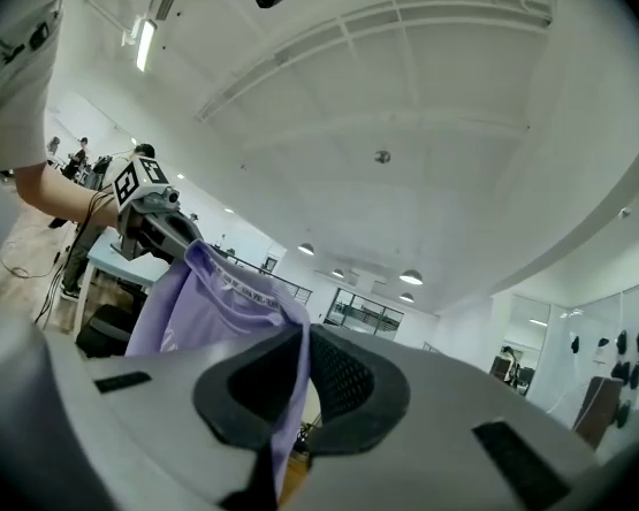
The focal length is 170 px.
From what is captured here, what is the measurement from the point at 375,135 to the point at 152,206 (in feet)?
9.304

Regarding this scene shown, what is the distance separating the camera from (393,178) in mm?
2735

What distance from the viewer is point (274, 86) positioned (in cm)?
188.6

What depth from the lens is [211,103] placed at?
2191 millimetres

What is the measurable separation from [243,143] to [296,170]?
1.352m

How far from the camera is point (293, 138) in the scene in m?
2.742

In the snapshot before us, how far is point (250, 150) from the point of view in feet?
10.718

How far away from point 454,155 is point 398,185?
3.473 ft

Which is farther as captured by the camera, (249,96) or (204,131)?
(204,131)

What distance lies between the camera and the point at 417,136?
1.920 metres

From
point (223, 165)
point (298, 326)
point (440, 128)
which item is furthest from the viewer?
point (223, 165)

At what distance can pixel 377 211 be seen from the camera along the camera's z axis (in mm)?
3593

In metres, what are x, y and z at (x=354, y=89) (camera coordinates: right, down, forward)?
(0.488, -2.152, 1.674)

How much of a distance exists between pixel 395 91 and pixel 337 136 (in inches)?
44.23

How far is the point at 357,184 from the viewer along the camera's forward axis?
3179 millimetres

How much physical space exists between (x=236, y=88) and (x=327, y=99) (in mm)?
1596

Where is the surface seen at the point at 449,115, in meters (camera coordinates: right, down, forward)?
(1.641, -1.667, 1.463)

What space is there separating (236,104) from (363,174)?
269.9 centimetres

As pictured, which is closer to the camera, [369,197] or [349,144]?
[349,144]

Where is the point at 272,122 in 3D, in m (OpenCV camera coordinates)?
(-0.825, -2.367, 2.517)

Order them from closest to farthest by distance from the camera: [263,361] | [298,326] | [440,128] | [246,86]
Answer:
[263,361] → [298,326] → [440,128] → [246,86]

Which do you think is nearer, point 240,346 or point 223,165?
point 240,346

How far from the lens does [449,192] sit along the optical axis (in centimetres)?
243.0
